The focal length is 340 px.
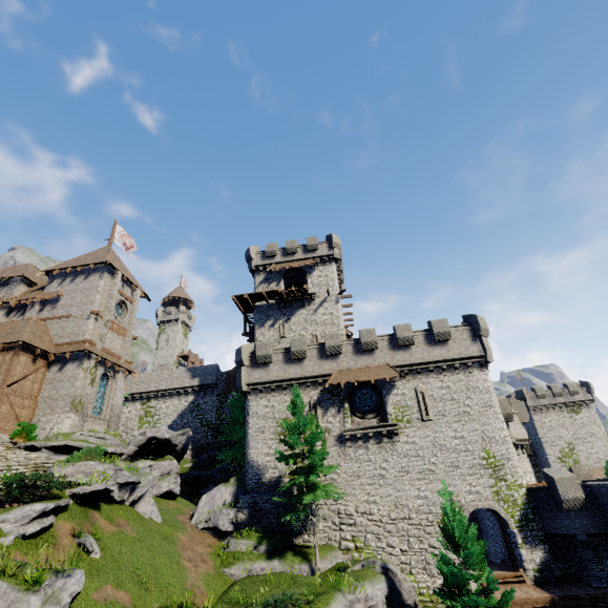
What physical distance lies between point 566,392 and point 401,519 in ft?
155

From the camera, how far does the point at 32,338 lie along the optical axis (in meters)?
27.4

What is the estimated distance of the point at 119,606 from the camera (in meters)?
12.8

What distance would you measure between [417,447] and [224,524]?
14.4 meters

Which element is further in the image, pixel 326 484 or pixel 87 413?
pixel 87 413

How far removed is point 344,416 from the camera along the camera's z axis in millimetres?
26095

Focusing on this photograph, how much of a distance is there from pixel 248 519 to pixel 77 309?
23.5 m

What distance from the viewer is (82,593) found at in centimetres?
1229

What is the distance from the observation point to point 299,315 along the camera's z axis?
3720cm

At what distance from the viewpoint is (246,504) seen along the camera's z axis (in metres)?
23.7

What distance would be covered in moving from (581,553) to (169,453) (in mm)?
31063

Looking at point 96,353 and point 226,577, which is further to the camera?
point 96,353

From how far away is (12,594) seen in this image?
10026 millimetres

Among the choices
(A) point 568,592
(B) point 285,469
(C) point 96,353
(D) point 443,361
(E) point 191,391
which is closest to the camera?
(A) point 568,592

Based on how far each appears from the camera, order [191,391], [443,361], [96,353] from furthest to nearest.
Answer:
[191,391] → [96,353] → [443,361]

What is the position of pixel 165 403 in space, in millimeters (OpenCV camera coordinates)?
(-17469, 12738, 43009)

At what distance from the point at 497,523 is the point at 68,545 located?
1040 inches

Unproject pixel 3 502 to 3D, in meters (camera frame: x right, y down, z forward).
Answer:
(-12.46, 8.29, 14.28)

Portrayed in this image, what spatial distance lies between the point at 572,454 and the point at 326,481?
47.2 meters

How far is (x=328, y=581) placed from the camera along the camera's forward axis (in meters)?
15.5

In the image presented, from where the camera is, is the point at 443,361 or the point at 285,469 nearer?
the point at 285,469

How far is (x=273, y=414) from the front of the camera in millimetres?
27209

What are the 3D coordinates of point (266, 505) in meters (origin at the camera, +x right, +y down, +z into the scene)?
(-2.60, 14.22, 23.63)
